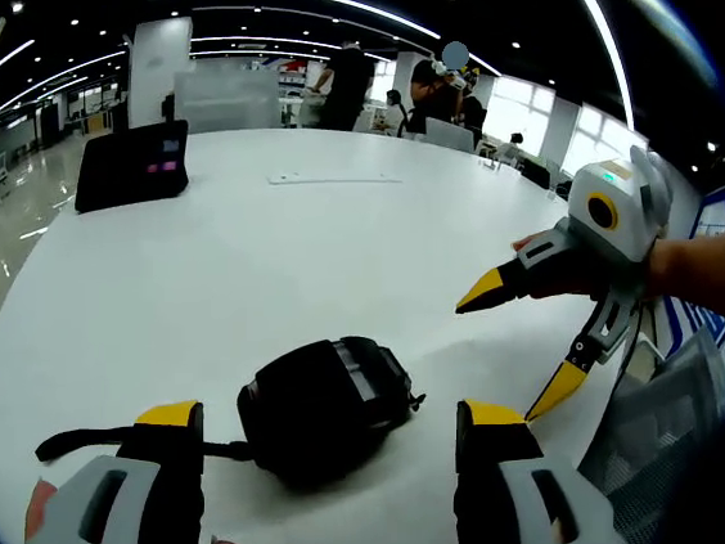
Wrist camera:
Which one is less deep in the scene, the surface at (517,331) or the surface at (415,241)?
surface at (517,331)
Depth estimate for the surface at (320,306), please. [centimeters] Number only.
25.1
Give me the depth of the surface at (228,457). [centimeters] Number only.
12.4
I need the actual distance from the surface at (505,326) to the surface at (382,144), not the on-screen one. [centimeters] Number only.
88.0
